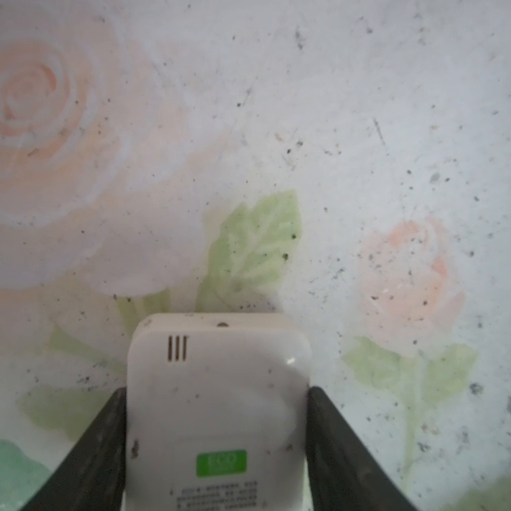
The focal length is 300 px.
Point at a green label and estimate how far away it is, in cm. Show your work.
Pixel: (217, 463)
Endpoints: (196, 465), (246, 461)
Span in pixels = √((246 - 196)² + (465 - 461)²) = 50 px
Physical span ≈ 1.4 cm
Distance = focal length × physical span / span in pixels = 300 × 1.4 / 50 = 8.4 cm
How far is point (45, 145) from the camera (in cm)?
10.4
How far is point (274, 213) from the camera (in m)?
0.110
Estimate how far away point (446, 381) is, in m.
0.116
